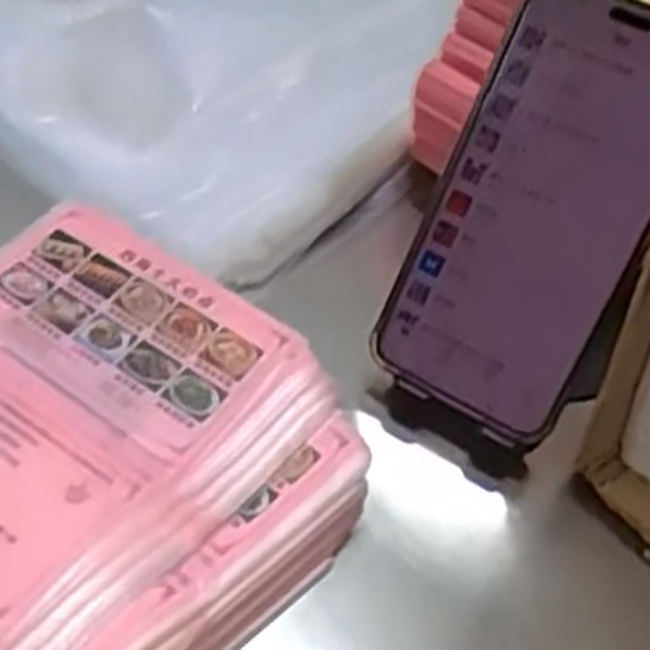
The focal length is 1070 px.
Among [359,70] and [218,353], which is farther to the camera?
[359,70]

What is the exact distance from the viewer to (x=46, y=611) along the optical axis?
1.005ft

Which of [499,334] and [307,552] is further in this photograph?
[499,334]

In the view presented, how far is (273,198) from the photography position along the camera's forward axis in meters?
0.484

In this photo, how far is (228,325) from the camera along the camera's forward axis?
15.68 inches

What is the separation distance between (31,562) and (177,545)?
0.156ft

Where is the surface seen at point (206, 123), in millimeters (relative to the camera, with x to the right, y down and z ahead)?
(-60, -102, 537)

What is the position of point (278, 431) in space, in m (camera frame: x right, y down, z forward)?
(-0.017, 0.037, 0.375)

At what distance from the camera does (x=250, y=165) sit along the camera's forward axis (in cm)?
52.4

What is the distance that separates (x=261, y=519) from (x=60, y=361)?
0.308ft

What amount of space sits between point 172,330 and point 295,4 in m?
0.254

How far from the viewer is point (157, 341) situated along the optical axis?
393 millimetres

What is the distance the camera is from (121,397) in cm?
37.2

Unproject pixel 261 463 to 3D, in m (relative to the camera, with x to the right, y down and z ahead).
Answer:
(-0.022, 0.048, 0.367)

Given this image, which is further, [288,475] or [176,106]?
[176,106]

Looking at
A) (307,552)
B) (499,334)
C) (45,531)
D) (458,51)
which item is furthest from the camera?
(458,51)

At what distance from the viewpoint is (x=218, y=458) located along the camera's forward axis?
364 millimetres

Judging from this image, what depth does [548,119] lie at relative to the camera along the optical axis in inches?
15.13

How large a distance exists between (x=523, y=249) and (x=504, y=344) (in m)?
0.037

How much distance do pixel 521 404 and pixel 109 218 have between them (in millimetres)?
178

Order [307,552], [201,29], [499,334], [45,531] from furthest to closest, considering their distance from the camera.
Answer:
[201,29]
[499,334]
[307,552]
[45,531]

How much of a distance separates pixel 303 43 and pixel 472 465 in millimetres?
267

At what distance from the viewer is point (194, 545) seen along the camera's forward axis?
0.345m
